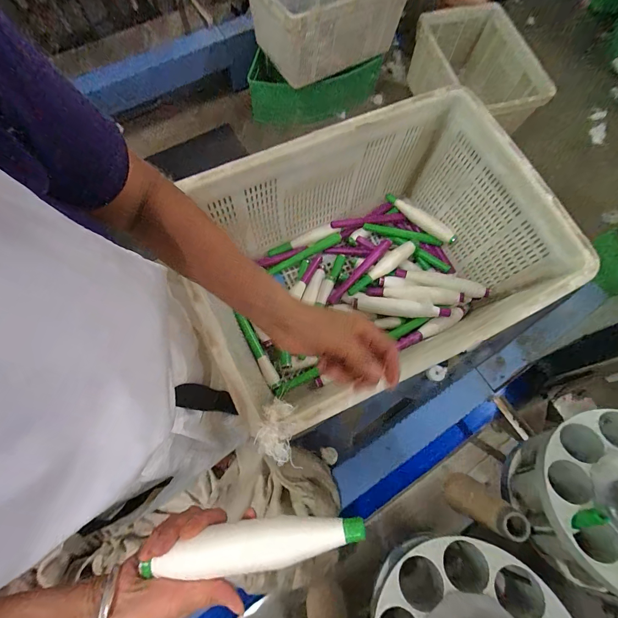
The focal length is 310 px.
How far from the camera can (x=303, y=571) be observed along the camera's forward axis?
0.79 meters

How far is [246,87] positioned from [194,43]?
9.08 inches

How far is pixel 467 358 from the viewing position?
3.791 feet

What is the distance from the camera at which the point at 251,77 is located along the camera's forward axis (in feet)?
3.85

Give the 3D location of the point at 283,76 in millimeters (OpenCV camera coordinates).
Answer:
(-93, -845, 1139)

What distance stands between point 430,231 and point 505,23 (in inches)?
32.93

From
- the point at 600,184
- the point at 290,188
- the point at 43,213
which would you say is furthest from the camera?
the point at 600,184

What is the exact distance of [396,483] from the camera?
3.217 ft

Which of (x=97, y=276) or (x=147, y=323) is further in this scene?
(x=147, y=323)

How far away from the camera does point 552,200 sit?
0.48 m

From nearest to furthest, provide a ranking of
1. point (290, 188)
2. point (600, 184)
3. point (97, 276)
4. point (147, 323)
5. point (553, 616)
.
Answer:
point (97, 276)
point (147, 323)
point (553, 616)
point (290, 188)
point (600, 184)

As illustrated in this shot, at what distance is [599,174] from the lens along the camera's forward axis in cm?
138.8

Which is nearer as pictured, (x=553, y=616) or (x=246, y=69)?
(x=553, y=616)

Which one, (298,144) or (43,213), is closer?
(43,213)

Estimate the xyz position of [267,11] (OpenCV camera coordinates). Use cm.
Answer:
(-12.0, -85.8, 90.2)

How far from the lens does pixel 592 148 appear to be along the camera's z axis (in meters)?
1.35

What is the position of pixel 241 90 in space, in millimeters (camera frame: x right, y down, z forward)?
(-264, -856, 1226)

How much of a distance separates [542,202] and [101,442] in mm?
642

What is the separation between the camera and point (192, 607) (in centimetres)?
26.2

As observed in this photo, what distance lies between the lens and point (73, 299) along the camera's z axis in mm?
185

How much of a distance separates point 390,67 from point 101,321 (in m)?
1.45

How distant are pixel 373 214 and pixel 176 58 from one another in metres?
1.13

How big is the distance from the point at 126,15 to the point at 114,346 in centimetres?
156.2
